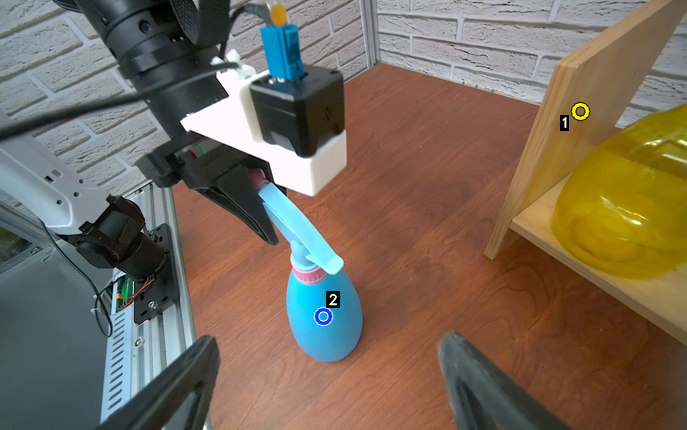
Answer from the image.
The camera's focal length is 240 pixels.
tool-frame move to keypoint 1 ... right 20.5 centimetres, up 6.7 centimetres, forward 15.1 centimetres
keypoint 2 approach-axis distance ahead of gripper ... 10.5 centimetres
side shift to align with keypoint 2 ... left 0.9 centimetres
